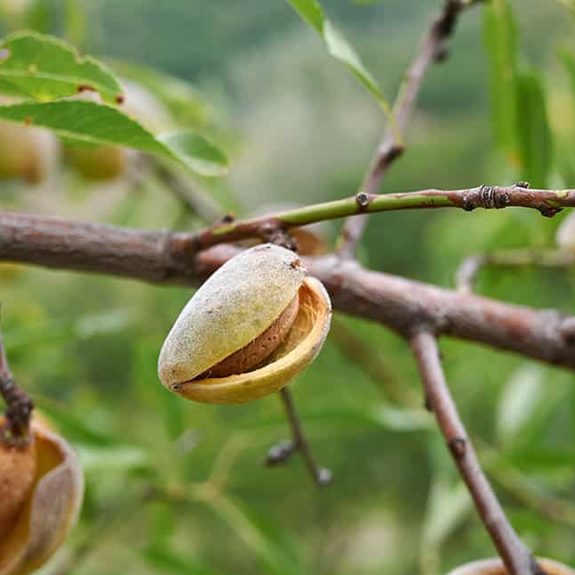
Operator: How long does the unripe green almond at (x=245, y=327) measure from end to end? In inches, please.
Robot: 1.3 inches
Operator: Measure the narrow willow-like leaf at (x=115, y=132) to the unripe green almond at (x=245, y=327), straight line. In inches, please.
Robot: 2.6 inches
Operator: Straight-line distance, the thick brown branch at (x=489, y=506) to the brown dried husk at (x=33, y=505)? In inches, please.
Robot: 3.6 inches
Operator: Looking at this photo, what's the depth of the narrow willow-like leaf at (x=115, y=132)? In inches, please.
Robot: 12.5 inches
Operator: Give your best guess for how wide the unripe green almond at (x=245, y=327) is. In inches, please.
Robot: 0.9 inches
